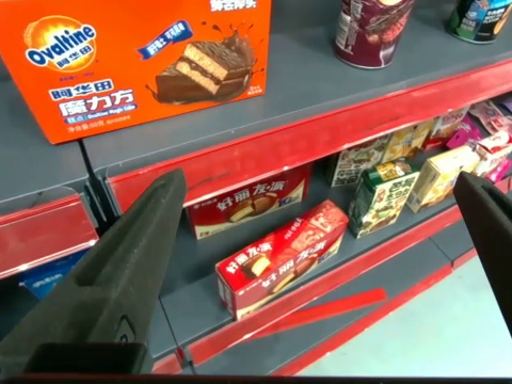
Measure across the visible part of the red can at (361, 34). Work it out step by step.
Physical span: about 6.2 cm
Edges: (337, 34), (400, 34)
Span in pixels = 400 - 337 = 63 px
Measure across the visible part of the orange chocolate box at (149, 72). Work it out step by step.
Physical span: about 17.1 cm
Edges: (10, 72), (265, 72)
Span in pixels = 265 - 10 = 255 px
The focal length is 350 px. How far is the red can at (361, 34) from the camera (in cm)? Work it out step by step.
Distance = focal length * physical span / span in pixels = 350 * 6.2 / 63 = 34.4 cm
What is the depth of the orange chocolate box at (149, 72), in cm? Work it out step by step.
Distance = focal length * physical span / span in pixels = 350 * 17.1 / 255 = 23.5 cm
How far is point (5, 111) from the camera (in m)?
0.268
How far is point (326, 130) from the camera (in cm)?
31.8
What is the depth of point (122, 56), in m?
0.229
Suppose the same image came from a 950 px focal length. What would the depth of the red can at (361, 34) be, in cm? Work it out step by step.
Distance = focal length * physical span / span in pixels = 950 * 6.2 / 63 = 93.5 cm
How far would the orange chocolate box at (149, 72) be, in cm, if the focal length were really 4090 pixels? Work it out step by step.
Distance = focal length * physical span / span in pixels = 4090 * 17.1 / 255 = 274.3 cm
